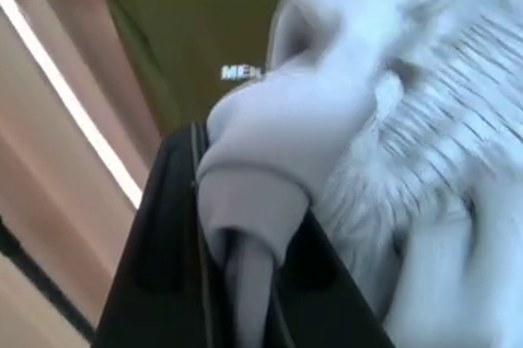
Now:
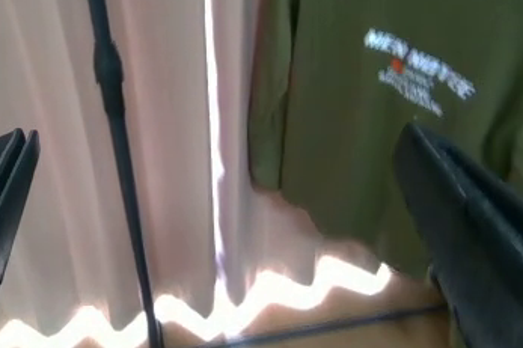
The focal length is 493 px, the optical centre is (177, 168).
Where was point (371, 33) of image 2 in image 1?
[225, 68]
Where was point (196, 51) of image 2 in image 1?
[83, 145]
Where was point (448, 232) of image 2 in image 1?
on the gripper
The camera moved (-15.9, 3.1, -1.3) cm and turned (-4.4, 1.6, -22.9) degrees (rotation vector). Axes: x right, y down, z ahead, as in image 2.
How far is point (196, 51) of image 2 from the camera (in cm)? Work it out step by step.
Match in image 1: (83, 145)
Lens distortion: small
Without the rotation = (83, 145) rotated by (4.4, -1.6, 22.9) degrees = (92, 69)
Parallax in x = 92 - 196 = -104 px
Pixels from centre = 92 - 177 = -85 px
Depth = (focal length * move right - pixels from centre * move ahead) / parallax = (493 * (-15.9) - (-85) * (-1.3)) / (-104) = (-7838.7 - 110.5) / (-104) = -7949.2 / (-104) = 76.4 cm
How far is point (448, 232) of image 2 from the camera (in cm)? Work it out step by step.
Match in image 1: it moves with the camera, so can't triangulate
Depth by eye ~ 12.3 cm
